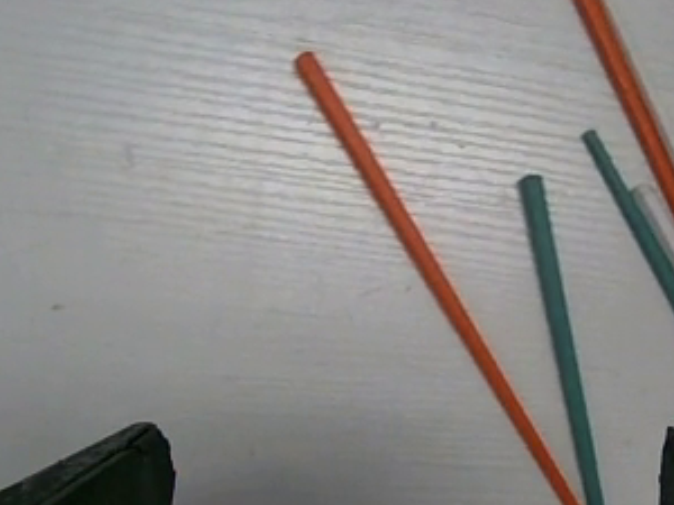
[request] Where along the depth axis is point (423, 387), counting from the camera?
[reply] 29 centimeters.
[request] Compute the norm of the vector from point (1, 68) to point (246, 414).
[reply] 13 centimeters.
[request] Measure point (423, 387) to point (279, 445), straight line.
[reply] 5 centimeters.
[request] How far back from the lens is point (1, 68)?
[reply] 29 centimeters.
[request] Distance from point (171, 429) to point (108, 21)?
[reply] 13 centimeters.
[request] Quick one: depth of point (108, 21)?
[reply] 29 centimeters.
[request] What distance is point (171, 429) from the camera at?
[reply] 29 centimeters.
